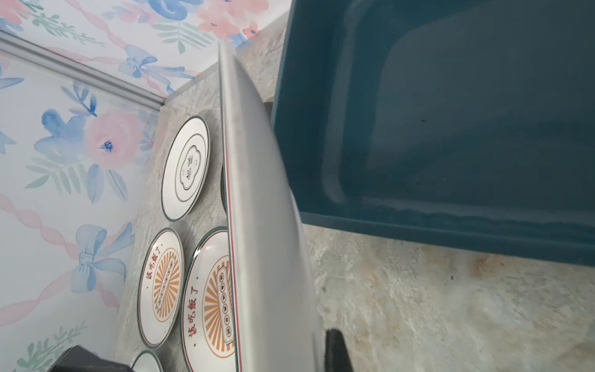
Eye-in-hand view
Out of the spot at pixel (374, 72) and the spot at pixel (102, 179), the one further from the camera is the spot at pixel (102, 179).
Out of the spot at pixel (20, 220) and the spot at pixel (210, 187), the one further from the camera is the spot at pixel (20, 220).
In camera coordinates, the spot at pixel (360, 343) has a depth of 25.8 centimeters.
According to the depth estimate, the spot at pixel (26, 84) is 66.4 centimeters from the camera.
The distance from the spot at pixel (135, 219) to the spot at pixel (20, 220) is 22.1 centimeters.
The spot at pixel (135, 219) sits 79.3 centimeters from the camera.
